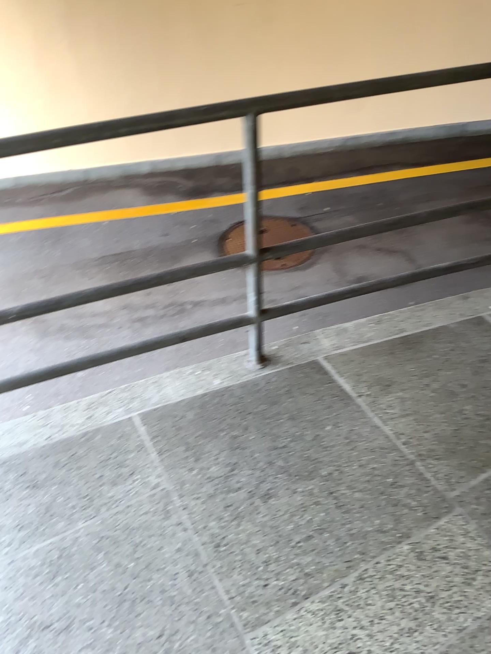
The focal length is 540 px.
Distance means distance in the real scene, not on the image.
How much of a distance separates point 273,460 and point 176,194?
3.74 m

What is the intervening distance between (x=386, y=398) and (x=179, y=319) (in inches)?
74.0

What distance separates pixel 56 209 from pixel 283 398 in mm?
3783

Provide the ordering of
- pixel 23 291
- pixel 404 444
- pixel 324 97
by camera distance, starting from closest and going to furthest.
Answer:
1. pixel 324 97
2. pixel 404 444
3. pixel 23 291

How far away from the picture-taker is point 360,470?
163 cm

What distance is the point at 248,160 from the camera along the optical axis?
1.45 metres

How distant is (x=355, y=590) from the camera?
1.36m

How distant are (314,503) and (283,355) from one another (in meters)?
0.64

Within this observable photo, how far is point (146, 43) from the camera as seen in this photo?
14.7 ft

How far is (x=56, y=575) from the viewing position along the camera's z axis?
4.68 ft

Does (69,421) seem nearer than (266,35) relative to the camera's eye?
Yes

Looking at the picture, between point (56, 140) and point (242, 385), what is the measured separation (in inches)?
39.8

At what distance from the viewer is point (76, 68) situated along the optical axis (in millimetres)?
4559

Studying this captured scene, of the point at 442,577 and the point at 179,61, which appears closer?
the point at 442,577

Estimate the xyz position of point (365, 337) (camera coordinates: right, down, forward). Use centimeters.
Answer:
(46, 7, 206)

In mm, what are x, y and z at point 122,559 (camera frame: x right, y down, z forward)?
(-326, 641, 1448)

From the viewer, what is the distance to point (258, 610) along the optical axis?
4.36 ft

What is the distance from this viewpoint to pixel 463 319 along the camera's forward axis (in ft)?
6.84

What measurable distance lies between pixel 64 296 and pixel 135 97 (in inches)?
151

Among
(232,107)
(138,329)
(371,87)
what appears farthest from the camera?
(138,329)

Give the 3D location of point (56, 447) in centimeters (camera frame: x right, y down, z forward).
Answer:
(-60, 41, 173)

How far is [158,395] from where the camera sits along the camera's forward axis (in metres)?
1.89

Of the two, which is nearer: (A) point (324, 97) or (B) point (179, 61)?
(A) point (324, 97)
